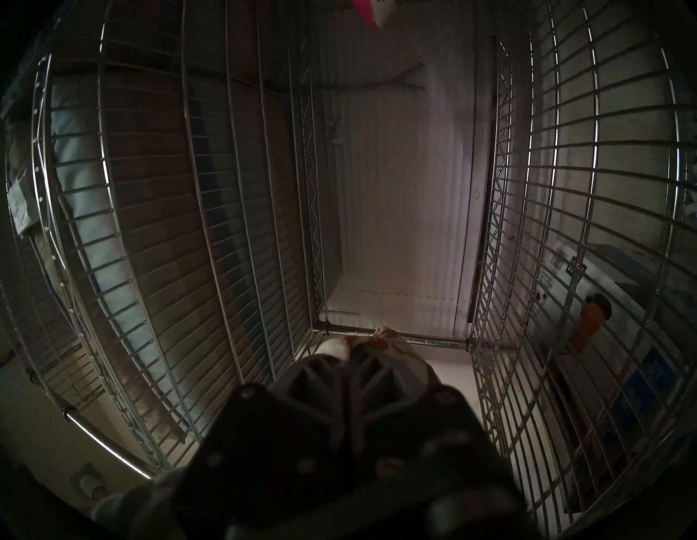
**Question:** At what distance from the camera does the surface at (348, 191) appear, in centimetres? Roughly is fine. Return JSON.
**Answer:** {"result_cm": 67}

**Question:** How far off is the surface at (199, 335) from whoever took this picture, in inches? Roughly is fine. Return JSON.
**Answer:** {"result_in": 11}

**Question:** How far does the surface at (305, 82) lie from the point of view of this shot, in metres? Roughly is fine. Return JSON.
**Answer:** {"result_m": 0.49}

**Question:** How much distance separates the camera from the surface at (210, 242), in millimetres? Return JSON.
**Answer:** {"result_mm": 289}

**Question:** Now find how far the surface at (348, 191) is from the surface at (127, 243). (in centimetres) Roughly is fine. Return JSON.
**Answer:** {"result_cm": 54}

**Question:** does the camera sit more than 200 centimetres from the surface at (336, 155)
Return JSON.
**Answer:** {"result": false}

